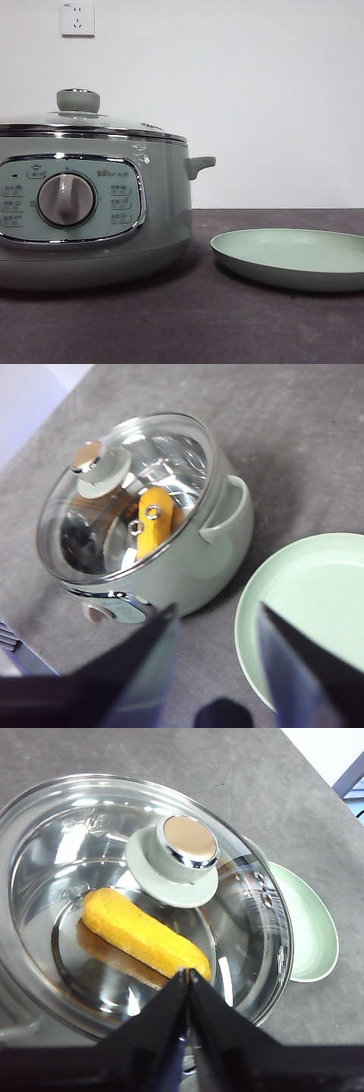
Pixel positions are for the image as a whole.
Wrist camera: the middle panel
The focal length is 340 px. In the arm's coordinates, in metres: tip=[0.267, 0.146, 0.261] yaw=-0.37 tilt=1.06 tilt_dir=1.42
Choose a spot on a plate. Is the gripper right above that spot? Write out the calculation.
Plate: pixel (345, 615)
Spot straight below the gripper: (311, 724)
Offset right in the picture ≈ 0.051 m
Offset up in the picture ≈ 0.097 m
Picture right, in the arm's axes = (cos(yaw), sin(yaw)) = (cos(-0.37), sin(-0.37)) = (0.932, -0.362)
Picture up, in the arm's axes = (-sin(yaw), cos(yaw)) = (0.362, 0.932)
Move = offset right · picture right + offset up · picture up = 0.051 · (0.932, -0.362) + 0.097 · (0.362, 0.932) = (0.083, 0.072) m
Target = tip + move = (0.267, 0.146) + (0.083, 0.072) = (0.350, 0.218) m
Distance to move = √(0.083² + 0.072²) = 0.110 m
Lined up (within 0.02 m)? 0.110 ≥ 0.02, so no
